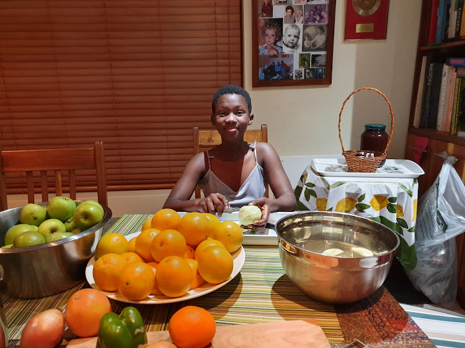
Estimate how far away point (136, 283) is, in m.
0.56
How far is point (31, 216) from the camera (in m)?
0.77
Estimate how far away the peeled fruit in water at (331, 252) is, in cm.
66.4
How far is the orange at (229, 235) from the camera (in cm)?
72.4
